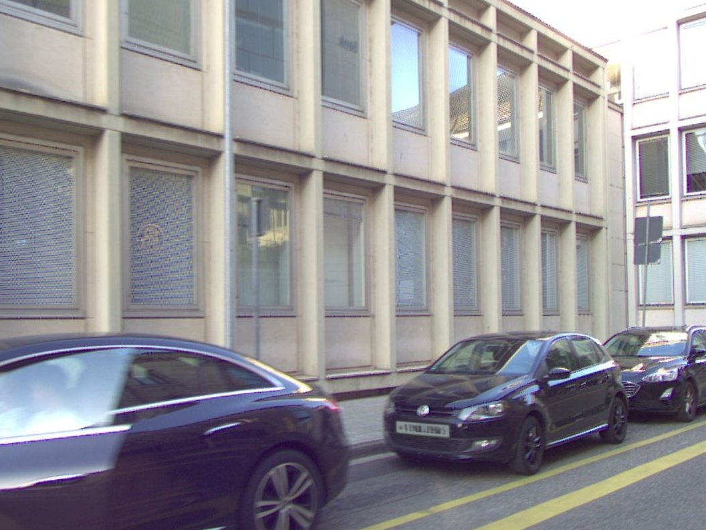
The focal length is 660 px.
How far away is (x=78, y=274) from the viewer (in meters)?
8.51

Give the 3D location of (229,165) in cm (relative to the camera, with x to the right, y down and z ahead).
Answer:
(-183, -141, 976)

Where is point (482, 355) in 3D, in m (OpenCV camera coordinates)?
(1.69, 1.17, 9.04)

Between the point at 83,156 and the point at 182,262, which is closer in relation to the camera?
the point at 83,156

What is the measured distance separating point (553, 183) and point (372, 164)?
7692 millimetres

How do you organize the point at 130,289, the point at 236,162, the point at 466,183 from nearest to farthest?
1. the point at 130,289
2. the point at 236,162
3. the point at 466,183

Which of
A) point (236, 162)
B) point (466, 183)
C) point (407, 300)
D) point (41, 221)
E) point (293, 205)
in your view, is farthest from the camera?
point (466, 183)

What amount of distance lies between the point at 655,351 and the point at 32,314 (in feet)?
31.8

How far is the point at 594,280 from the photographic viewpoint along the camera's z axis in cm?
2017

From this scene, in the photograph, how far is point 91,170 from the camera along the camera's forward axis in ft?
28.8

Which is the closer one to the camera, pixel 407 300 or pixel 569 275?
pixel 407 300

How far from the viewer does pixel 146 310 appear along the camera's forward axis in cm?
922

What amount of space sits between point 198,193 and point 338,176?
309 centimetres

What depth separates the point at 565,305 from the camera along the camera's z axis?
18.7m

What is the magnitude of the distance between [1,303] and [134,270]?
1.92 meters

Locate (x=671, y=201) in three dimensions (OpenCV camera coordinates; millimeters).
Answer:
(9761, -1867, 22130)

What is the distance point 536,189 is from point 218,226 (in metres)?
9.89

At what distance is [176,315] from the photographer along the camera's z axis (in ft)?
31.6

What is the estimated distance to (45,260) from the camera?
8234 millimetres

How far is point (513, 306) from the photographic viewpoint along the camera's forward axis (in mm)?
16763

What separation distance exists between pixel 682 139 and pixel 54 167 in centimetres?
1944

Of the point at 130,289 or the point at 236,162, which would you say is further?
the point at 236,162

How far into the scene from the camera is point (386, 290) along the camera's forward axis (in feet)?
42.2
